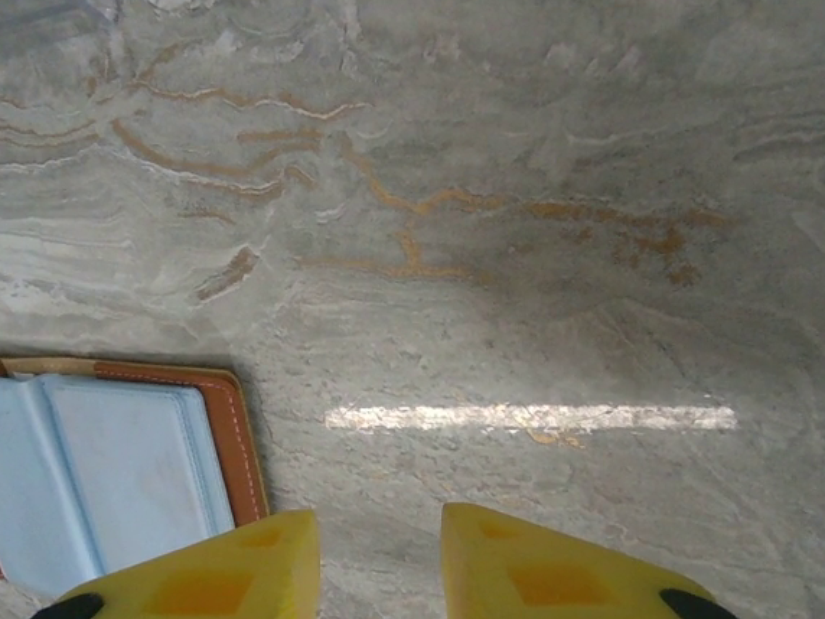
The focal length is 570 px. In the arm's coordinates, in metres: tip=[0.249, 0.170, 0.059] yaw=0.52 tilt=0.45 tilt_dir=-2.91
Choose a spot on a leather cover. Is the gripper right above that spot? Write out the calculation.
Leather cover: at (219, 390)
Spot straight below the gripper: (462, 411)
Gap right in the picture ≈ -0.066 m
Gap up in the picture ≈ -0.003 m
Picture right, in the arm's axes = (cos(yaw), sin(yaw)) = (cos(0.52), sin(0.52)) = (0.868, 0.497)
Picture up, in the arm's axes = (-sin(yaw), cos(yaw)) = (-0.497, 0.868)
Move = gap right * picture right + gap up * picture up = -0.066 * (0.868, 0.497) + (-0.003) * (-0.497, 0.868) = (-0.056, -0.035) m
New position = tip + move = (0.249, 0.170) + (-0.056, -0.035) = (0.193, 0.135) m
Length of the move = sqrt((-0.056)^2 + (-0.035)^2) = 0.066 m
Lined up (within 0.02 m)? 0.066 >= 0.02, so no
